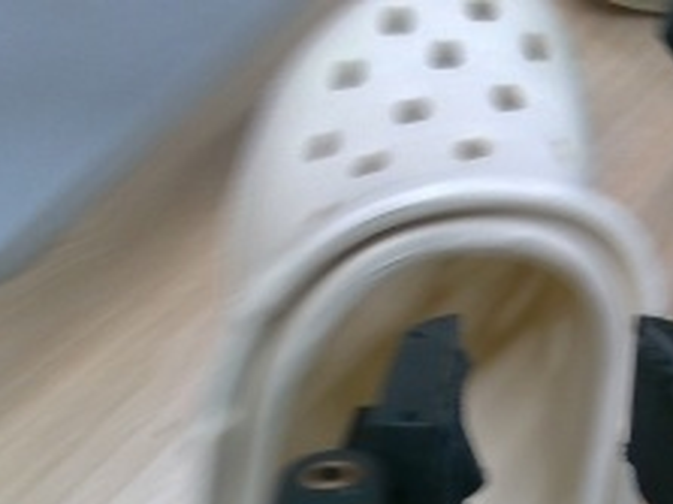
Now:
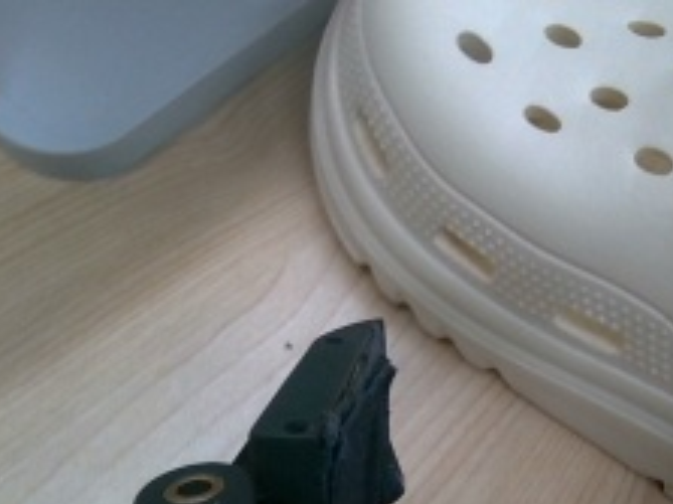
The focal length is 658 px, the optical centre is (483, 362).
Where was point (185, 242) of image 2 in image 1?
[73, 337]
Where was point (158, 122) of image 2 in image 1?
[38, 227]
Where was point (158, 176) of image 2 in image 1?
[46, 276]
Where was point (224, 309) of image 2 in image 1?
[111, 396]
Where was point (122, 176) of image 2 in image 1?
[13, 281]
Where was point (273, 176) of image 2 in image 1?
[154, 261]
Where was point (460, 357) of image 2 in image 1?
hidden
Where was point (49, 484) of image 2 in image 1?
out of view
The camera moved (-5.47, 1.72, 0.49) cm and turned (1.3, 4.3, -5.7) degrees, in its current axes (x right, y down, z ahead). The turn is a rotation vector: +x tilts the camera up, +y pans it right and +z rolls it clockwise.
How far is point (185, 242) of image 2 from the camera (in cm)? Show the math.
Same point in image 1: (73, 337)
Lens distortion: small
With the camera's turn undone = (73, 337) rotated by (-1.3, -4.3, 5.7) degrees = (6, 306)
Parallax in x = 6 − 185 = -179 px
Pixels from centre = 6 − 483 = -477 px
Depth = (focal length × move right − pixels from centre × move ahead) ÷ parallax = (658 × (-5.47) − (-477) × 0.49) ÷ (-179) = (-3599.26 − (-233.73)) ÷ (-179) = -3365.53 ÷ (-179) = 18.8 cm
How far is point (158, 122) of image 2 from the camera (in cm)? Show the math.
Same point in image 1: (38, 227)
Lens distortion: small
With the camera's turn undone = (38, 227) rotated by (-1.3, -4.3, 5.7) degrees = (-19, 187)
Parallax in x = -19 − 158 = -177 px
Pixels from centre = -19 − 483 = -502 px
Depth = (focal length × move right − pixels from centre × move ahead) ÷ parallax = (658 × (-5.47) − (-502) × 0.49) ÷ (-177) = (-3599.26 − (-245.98)) ÷ (-177) = -3353.28 ÷ (-177) = 18.9 cm
